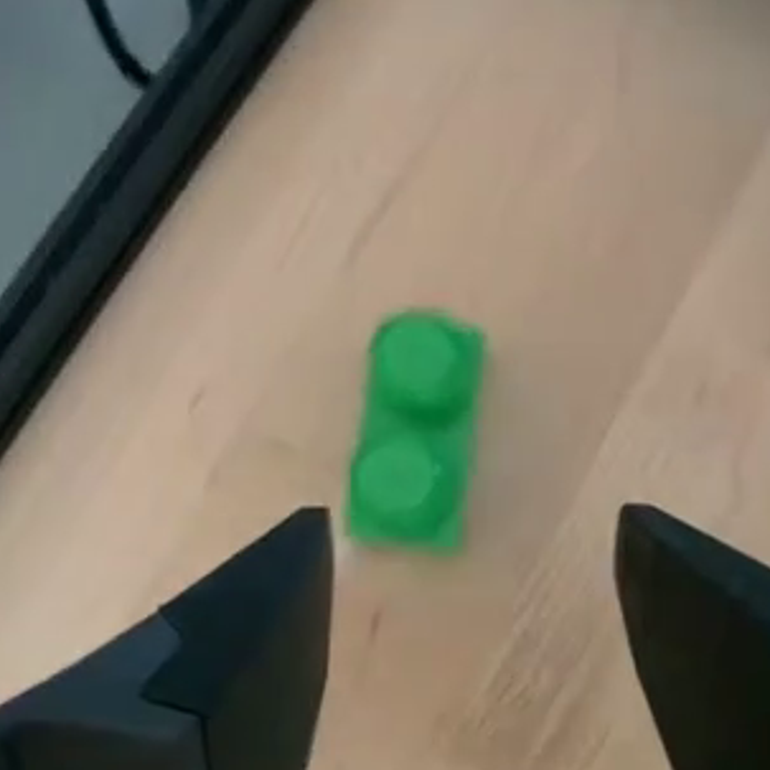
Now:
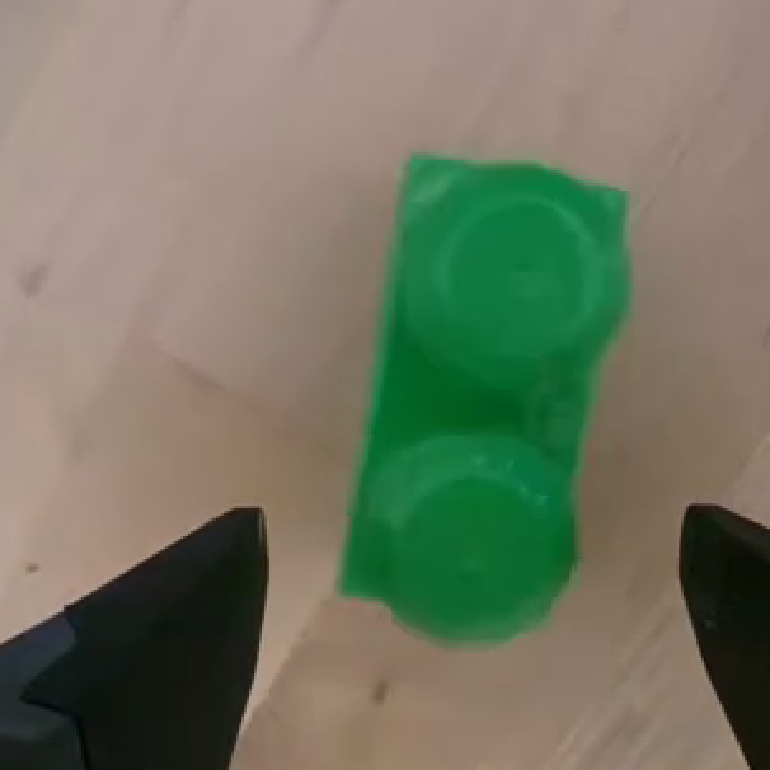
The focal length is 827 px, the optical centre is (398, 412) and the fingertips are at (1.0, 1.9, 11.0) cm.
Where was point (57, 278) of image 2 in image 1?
[206, 400]
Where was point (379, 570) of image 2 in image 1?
[363, 515]
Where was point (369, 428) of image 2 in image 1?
[356, 450]
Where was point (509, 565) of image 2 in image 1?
[424, 502]
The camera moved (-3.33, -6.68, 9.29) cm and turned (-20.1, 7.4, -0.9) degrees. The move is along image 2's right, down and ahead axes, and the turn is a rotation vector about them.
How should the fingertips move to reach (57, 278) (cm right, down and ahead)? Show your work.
In image 1: (206, 400)
Lens distortion: small
With the camera's turn undone = (206, 400) rotated by (20.1, -7.4, 0.9) degrees = (72, 84)
Parallax in y = 84 − 278 = -194 px
Pixels from centre = 84 − 412 = -328 px
Depth = (focal length × move down − pixels from centre × move ahead) ÷ parallax = (827 × (-6.68) − (-328) × 9.29) ÷ (-194) = (-5524.36 − (-3047.12)) ÷ (-194) = -2477.24 ÷ (-194) = 12.8 cm
Right of the camera = (x − centre x) × depth ÷ focal length = (57 − 398) × 12.8 ÷ 827 = -5.3 cm
Down from the camera = (y − centre y) × depth ÷ focal length = (278 − 412) × 12.8 ÷ 827 = -2.1 cm
Offset = (right, down, depth) − fingertips = (-5.3, -2.1, 12.8) − (1.0, 1.9, 11.0) = (-6.3, -4.0, 1.8) cm
Is that point where the fingertips would close? no
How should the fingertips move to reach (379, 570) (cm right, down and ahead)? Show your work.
In image 1: (363, 515)
Lens distortion: small
With the camera's turn undone = (363, 515) rotated by (20.1, -7.4, 0.9) degrees = (253, 219)
Parallax in y = 219 − 570 = -351 px
Pixels from centre = 219 − 412 = -193 px
Depth = (focal length × move down − pixels from centre × move ahead) ÷ parallax = (827 × (-6.68) − (-193) × 9.29) ÷ (-351) = (-5524.36 − (-1792.97)) ÷ (-351) = -3731.39 ÷ (-351) = 10.6 cm
Right of the camera = (x − centre x) × depth ÷ focal length = (379 − 398) × 10.6 ÷ 827 = -0.2 cm
Down from the camera = (y − centre y) × depth ÷ focal length = (570 − 412) × 10.6 ÷ 827 = 2.0 cm
Offset = (right, down, depth) − fingertips = (-0.2, 2.0, 10.6) − (1.0, 1.9, 11.0) = (-1.2, 0.1, -0.4) cm
Is that point where the fingertips would close? yes
